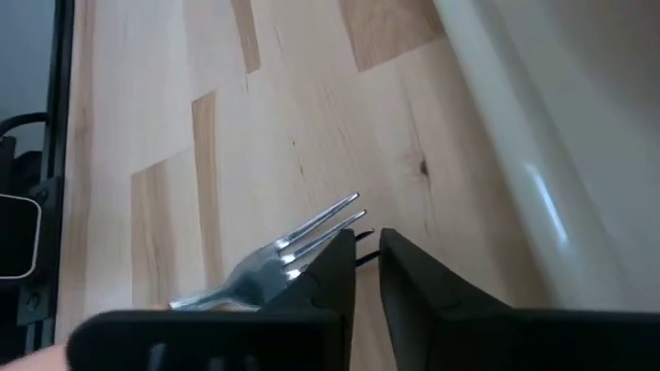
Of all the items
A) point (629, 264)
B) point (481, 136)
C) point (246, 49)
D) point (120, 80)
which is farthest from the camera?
point (120, 80)

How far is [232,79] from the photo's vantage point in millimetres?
156

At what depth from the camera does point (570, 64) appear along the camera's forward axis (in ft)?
0.33

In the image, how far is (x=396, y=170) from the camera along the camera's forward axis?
0.12m

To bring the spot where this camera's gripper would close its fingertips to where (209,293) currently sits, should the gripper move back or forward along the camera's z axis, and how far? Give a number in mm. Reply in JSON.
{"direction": "forward", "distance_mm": 22}

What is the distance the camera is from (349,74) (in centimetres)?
13.1

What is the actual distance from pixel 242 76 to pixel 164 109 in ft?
0.16

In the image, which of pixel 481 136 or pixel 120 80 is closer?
pixel 481 136

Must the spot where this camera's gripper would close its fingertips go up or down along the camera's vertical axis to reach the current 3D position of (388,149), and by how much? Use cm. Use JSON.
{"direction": "up", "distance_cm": 3.2}

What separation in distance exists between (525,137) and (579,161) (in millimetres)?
15

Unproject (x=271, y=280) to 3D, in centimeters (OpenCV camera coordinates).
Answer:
(-2.3, 3.5, 12.3)

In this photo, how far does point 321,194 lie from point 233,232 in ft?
0.13

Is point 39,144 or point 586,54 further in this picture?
point 39,144

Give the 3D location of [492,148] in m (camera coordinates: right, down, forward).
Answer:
(0.050, -0.012, 0.105)

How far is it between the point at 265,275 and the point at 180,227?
50mm

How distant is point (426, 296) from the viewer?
6.5 cm

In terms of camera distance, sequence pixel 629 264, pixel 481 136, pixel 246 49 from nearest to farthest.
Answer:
1. pixel 629 264
2. pixel 481 136
3. pixel 246 49

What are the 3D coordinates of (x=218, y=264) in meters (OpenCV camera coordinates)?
(-0.047, 0.031, 0.135)

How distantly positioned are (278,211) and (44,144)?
178 millimetres

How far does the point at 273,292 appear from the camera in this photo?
0.401 ft

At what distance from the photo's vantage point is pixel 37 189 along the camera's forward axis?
0.627 ft

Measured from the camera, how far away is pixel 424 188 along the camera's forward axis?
0.360 ft

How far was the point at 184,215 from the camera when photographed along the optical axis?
0.485 feet

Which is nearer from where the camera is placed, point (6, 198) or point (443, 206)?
point (443, 206)

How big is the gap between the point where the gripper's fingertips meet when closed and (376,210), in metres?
0.01

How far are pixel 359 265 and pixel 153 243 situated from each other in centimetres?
9.9

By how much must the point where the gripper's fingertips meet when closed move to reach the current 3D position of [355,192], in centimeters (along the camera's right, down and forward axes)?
(-0.3, -1.7, 0.9)
